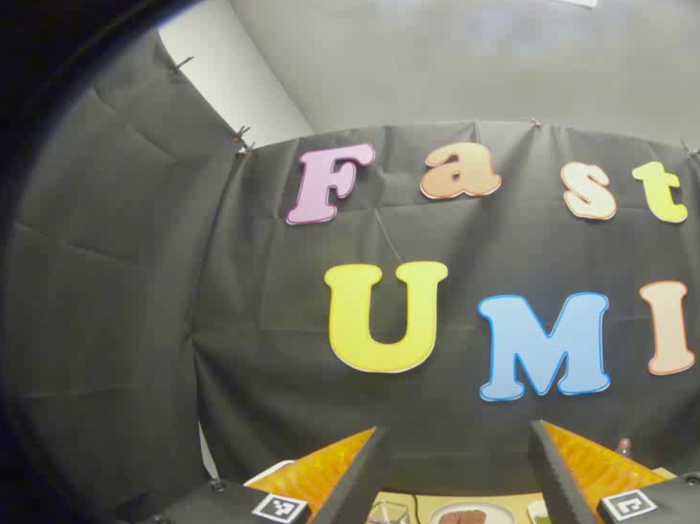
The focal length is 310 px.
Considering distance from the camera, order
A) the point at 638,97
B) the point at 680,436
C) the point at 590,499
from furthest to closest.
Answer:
the point at 638,97 → the point at 680,436 → the point at 590,499

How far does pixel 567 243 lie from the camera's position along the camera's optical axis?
71.8 centimetres

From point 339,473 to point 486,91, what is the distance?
2846 millimetres

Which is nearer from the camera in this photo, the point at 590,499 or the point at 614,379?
the point at 590,499

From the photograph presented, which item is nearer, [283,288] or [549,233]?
[549,233]

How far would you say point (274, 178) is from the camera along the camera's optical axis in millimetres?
1172

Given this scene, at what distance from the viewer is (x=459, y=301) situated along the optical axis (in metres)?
0.776

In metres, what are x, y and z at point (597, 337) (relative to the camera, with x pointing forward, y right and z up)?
(0.598, 0.658, -0.224)

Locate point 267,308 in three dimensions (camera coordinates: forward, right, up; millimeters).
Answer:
(949, -273, -157)

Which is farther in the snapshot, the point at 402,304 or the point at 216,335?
the point at 216,335

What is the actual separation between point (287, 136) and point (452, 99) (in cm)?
148.7

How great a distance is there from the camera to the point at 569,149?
0.833 m

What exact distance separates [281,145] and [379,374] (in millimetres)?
1138

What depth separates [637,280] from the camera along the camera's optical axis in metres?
0.595

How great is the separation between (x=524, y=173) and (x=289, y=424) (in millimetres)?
1193

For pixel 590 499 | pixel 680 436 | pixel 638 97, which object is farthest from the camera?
pixel 638 97

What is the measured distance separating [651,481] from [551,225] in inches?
35.49

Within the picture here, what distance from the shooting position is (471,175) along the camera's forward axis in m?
0.924

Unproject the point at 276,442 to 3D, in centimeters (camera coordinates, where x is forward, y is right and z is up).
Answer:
(82.2, -29.7, -63.6)

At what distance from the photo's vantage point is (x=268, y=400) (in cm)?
86.1

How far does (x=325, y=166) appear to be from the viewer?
44.61 inches

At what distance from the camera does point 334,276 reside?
909mm

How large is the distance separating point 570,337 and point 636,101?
2.455 m
